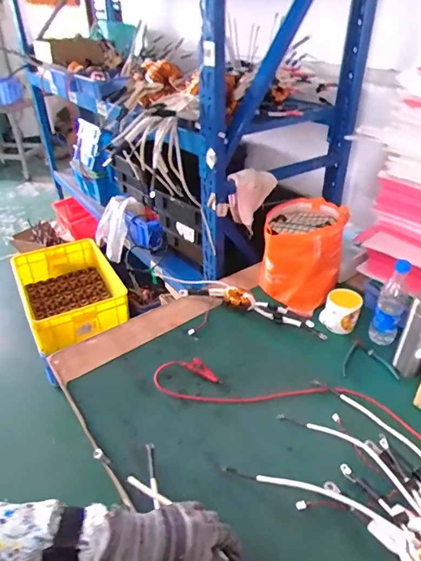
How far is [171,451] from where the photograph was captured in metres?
0.75

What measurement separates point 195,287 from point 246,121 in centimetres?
49.3

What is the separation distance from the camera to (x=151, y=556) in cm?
38.6

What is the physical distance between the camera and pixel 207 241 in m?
1.22

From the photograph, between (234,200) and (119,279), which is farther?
(119,279)

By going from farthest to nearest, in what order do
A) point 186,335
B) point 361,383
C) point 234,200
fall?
point 234,200 → point 186,335 → point 361,383

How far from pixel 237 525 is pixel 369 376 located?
17.15 inches

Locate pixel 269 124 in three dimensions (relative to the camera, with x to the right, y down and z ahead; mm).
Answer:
(181, -484, 1218)

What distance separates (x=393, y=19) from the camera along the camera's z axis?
1.14 meters

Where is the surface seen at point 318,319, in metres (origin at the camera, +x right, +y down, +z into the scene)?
(0.273, 0.098, 0.998)

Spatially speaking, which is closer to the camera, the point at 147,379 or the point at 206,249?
the point at 147,379

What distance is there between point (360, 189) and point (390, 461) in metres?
0.99

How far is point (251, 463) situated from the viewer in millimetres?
726

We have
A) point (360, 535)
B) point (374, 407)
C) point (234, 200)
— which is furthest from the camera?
point (234, 200)

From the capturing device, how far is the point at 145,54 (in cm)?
172.2

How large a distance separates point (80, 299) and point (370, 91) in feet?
5.06

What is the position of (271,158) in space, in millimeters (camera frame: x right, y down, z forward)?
(312, -623, 2005)

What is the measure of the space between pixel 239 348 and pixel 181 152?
598mm

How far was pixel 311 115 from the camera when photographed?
127.6cm

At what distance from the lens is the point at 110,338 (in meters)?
1.02

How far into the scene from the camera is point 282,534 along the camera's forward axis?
0.67 meters

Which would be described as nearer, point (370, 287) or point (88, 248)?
point (370, 287)

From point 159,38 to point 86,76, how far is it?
1.222 ft
